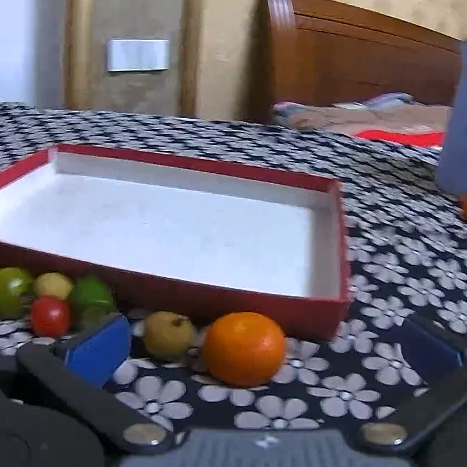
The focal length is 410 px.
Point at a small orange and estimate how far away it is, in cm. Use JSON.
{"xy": [242, 351], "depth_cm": 20.0}
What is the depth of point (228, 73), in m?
1.31
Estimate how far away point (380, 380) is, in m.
0.21
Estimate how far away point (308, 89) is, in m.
1.38
